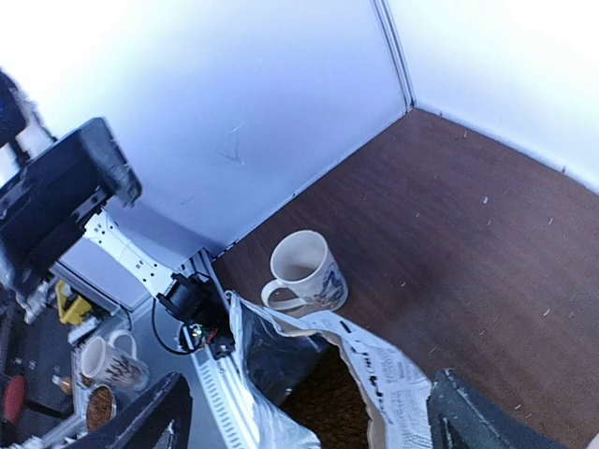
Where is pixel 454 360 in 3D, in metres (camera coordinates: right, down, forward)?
(0.223, 0.206, 0.406)

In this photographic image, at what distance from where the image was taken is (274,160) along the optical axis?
770mm

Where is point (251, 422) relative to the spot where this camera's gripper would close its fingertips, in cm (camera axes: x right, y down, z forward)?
(-9.2, 28.6, 37.0)

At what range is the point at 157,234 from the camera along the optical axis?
707 mm

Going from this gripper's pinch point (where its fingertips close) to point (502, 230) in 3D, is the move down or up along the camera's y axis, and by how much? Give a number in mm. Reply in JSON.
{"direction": "up", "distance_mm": 39}

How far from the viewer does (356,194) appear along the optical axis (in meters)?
0.704

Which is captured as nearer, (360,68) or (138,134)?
(138,134)

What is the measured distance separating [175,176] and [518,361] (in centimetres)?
73.8

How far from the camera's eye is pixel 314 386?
14.36 inches

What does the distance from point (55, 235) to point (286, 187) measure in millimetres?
659

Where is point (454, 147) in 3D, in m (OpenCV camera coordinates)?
(0.350, -0.174, 0.672)

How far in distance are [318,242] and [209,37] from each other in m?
0.459

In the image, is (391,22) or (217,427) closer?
(217,427)

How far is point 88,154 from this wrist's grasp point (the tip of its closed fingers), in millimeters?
214

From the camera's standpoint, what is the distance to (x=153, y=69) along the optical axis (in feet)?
1.737

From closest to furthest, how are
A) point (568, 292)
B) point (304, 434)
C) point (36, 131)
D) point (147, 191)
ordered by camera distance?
1. point (304, 434)
2. point (36, 131)
3. point (568, 292)
4. point (147, 191)

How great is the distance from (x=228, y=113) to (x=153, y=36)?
23.7 centimetres

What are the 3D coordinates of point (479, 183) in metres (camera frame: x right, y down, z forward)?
(0.358, -0.078, 0.580)

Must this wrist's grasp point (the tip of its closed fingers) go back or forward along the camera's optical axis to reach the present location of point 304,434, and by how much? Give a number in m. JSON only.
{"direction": "forward", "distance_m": 0.095}

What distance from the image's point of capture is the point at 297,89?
705mm

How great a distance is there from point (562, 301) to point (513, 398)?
0.173 m

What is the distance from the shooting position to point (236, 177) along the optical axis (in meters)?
0.743

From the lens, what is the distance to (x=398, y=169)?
2.293ft

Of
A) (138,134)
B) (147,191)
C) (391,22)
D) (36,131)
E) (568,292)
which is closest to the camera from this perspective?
(36,131)

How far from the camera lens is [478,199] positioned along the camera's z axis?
56.0cm

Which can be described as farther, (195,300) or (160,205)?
(160,205)

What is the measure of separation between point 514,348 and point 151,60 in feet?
2.637
